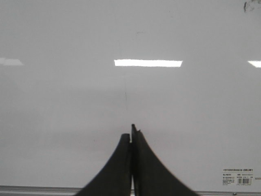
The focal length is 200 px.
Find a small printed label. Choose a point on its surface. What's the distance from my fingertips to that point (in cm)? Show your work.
Where the fingertips would meet: at (134, 148), depth ≈ 11.7 cm
Small printed label: at (237, 176), depth ≈ 32.6 cm
Ahead = object depth - fingertip depth = 32.6 - 11.7 = 20.9 cm
Right of the fingertips ≈ 17.1 cm
Down from the fingertips ≈ 10.3 cm
Straight-line distance = √(ahead² + right² + down²) = √(20.9² + 17.1² + 10.3²) = 28.9 cm
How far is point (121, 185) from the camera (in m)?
0.066
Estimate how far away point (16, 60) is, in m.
0.312
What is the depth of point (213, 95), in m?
0.312
